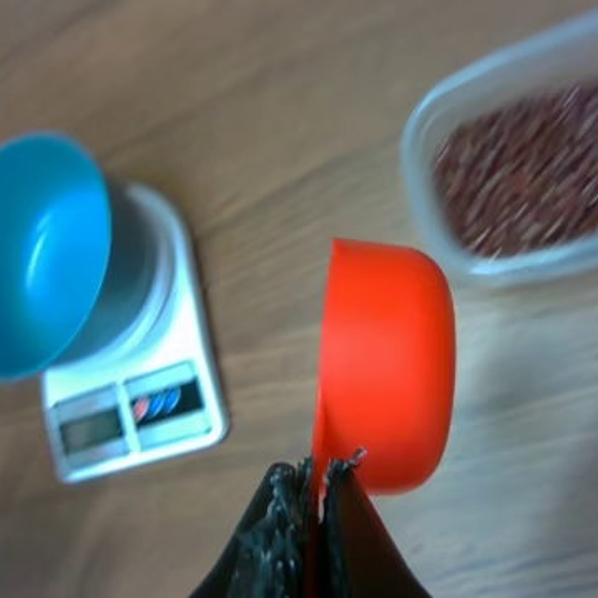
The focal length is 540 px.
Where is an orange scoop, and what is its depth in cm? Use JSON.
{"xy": [386, 367], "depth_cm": 10.5}
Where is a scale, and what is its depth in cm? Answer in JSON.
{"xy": [135, 409], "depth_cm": 40.2}
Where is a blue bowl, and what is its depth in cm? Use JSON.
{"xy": [24, 238], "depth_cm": 42.3}
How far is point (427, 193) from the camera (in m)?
0.297
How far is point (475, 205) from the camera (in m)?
0.302
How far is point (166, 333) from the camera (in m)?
0.397
